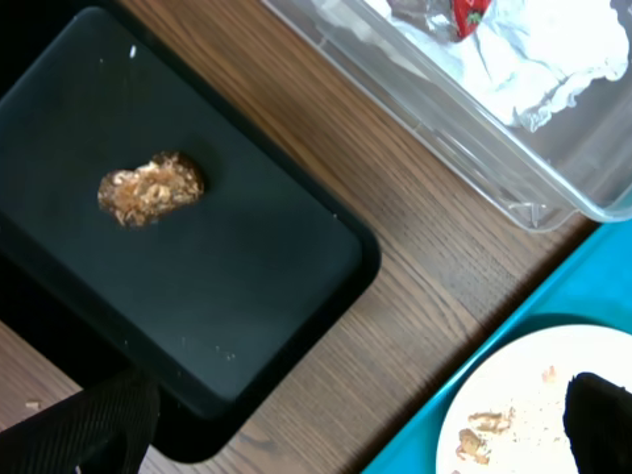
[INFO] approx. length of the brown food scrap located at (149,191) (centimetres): 6.6
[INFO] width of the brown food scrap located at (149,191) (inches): 1.3
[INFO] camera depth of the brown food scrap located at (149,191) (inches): 10.7
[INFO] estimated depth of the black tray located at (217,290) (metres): 0.297
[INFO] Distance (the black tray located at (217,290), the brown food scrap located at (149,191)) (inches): 3.1
